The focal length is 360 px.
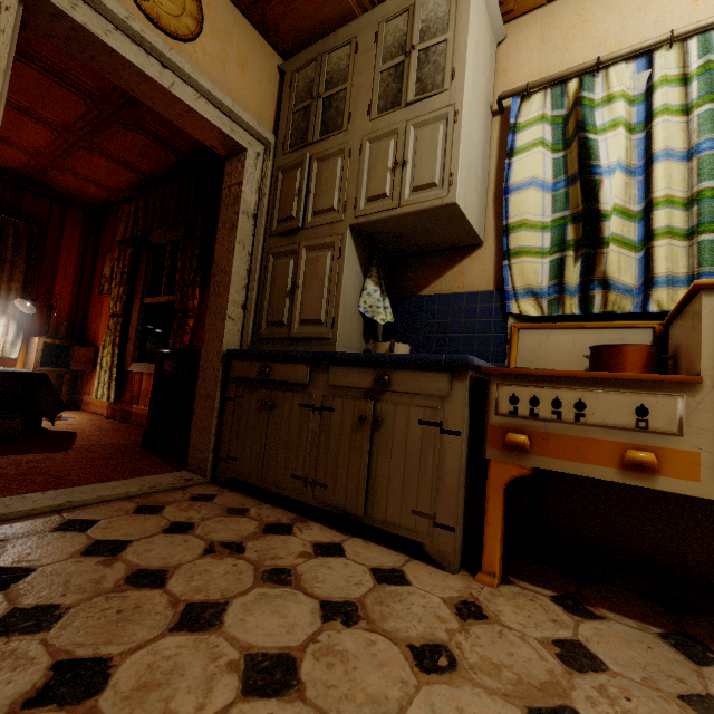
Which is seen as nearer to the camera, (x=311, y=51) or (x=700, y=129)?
(x=700, y=129)

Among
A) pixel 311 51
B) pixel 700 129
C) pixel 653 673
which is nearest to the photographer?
pixel 653 673

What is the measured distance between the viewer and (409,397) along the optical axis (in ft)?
4.92

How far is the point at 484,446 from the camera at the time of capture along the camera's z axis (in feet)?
4.41

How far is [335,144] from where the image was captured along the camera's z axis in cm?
213

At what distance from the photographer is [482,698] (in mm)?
782

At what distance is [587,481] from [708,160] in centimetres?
147

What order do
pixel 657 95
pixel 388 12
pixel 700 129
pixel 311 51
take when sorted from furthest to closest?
pixel 311 51 > pixel 388 12 > pixel 657 95 > pixel 700 129

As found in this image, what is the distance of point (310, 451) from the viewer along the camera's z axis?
1757mm

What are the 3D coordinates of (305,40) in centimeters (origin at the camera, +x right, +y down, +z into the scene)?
(-35, -212, 239)

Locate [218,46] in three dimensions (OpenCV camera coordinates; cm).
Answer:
(-83, -185, 212)

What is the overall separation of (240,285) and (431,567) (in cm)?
188

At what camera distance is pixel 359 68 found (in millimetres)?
2096

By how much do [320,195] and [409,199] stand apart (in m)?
0.61

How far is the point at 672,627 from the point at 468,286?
163 centimetres

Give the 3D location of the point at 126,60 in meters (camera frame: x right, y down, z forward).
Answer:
(-1.12, -1.44, 1.73)

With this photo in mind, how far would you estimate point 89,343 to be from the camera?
4.96 m

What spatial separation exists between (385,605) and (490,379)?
0.83m

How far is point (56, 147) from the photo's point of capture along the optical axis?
152 inches

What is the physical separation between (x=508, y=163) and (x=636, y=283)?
0.92 meters

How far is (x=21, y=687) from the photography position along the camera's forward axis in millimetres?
707

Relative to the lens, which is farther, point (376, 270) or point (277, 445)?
point (376, 270)
